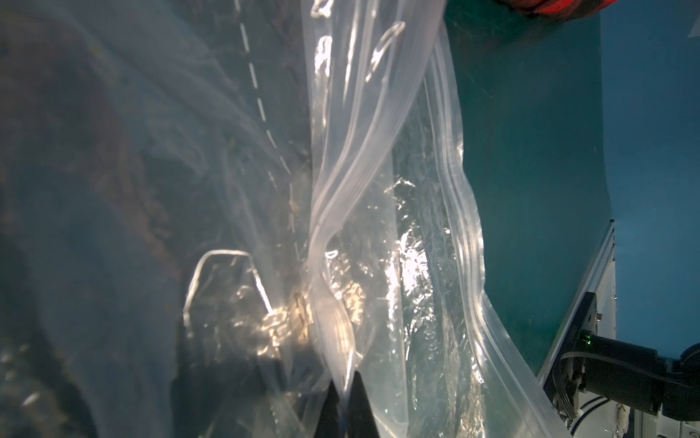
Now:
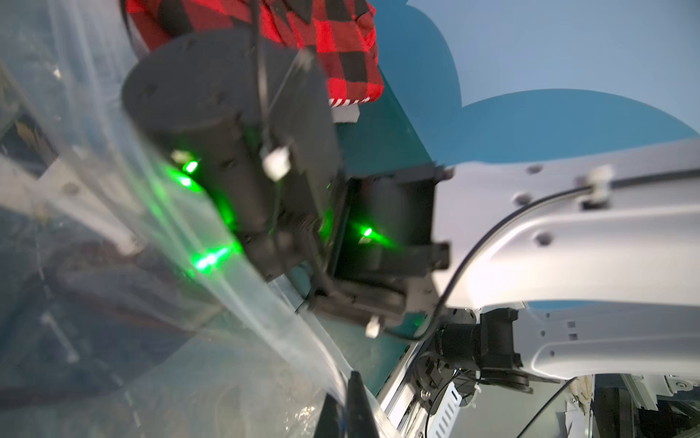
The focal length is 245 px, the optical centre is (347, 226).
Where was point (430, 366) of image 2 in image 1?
[568, 383]
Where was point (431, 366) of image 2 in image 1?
[569, 383]
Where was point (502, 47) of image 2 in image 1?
out of view
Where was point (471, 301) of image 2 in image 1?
moved
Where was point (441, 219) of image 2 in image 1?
out of view
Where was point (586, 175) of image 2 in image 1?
out of view
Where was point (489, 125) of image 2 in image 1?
out of view
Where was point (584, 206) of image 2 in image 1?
out of view
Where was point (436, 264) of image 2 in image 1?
moved
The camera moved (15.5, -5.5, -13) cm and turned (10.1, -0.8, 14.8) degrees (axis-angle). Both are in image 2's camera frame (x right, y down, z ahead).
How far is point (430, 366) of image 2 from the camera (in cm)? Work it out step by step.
Same point in image 1: (568, 383)
Lens distortion: small, but non-square pixels can throw off triangulation
Depth ≈ 35.9 cm
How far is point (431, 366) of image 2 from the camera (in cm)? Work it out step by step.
Same point in image 1: (569, 383)
Lens distortion: small, but non-square pixels can throw off triangulation
Depth ≈ 35.9 cm
